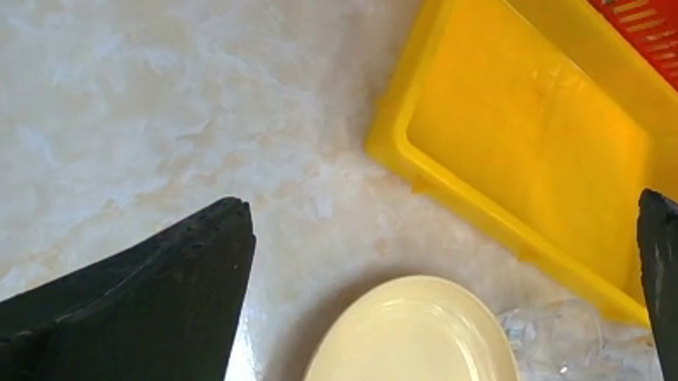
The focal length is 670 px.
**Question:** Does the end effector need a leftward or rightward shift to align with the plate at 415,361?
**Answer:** Left

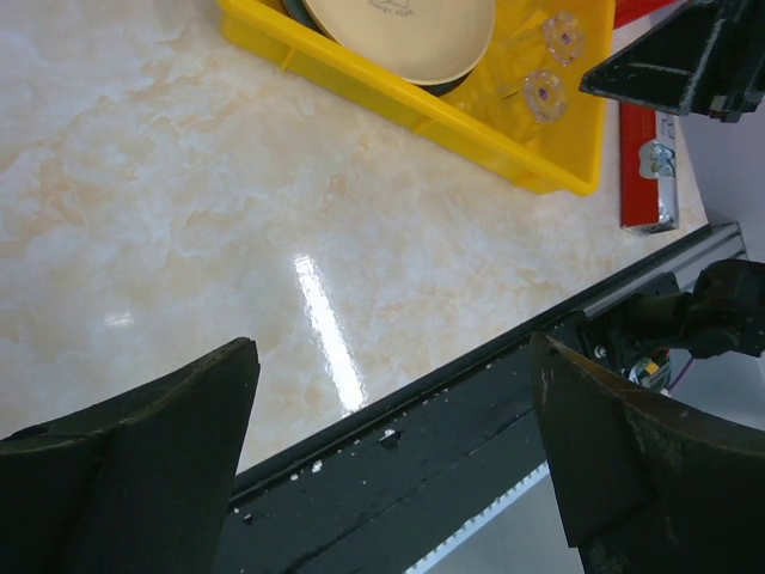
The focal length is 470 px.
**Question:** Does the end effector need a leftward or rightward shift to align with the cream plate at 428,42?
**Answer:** Right

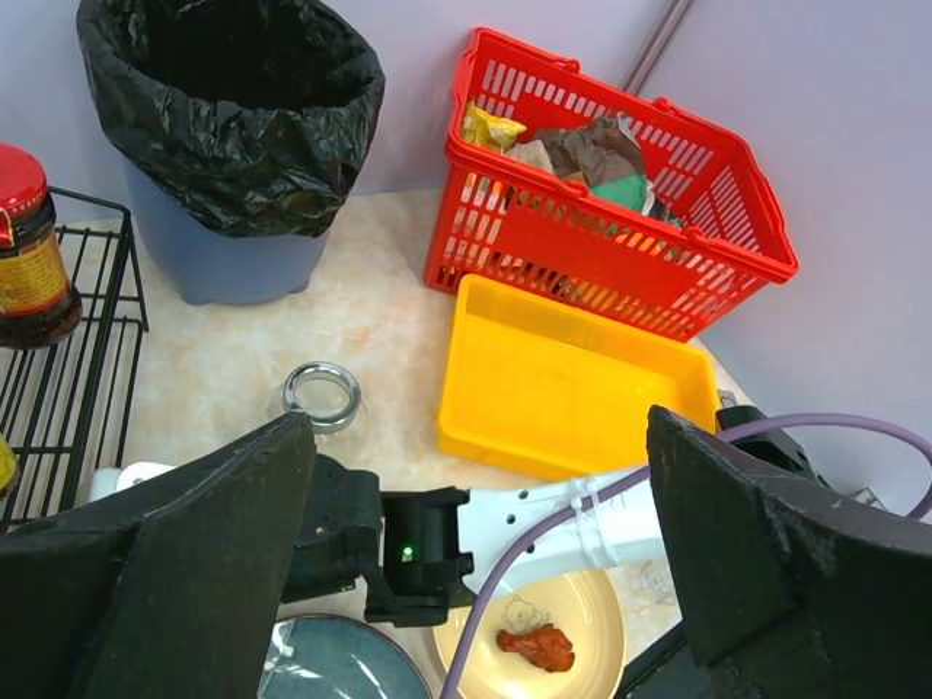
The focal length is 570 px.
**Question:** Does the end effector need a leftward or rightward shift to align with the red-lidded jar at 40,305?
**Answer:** Left

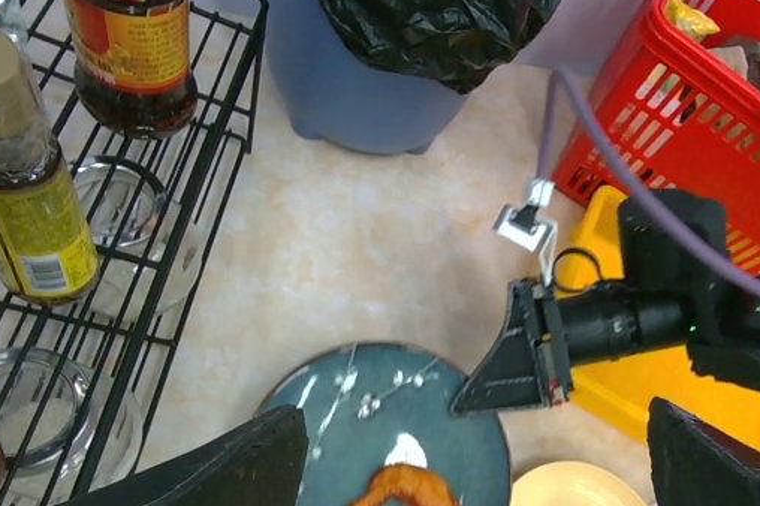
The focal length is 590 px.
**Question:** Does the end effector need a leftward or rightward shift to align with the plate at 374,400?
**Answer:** Left

